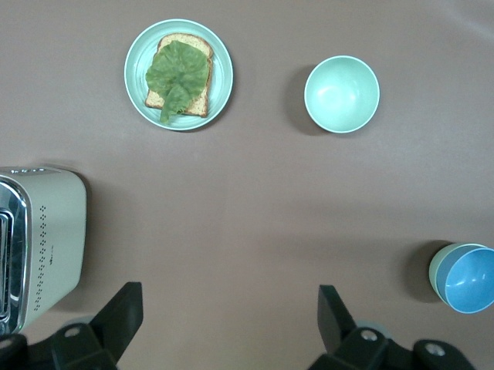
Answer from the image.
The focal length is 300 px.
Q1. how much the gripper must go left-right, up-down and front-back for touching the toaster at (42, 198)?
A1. left 30.1 centimeters; up 2.2 centimeters; forward 28.3 centimeters

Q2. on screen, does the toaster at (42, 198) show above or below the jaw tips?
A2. above

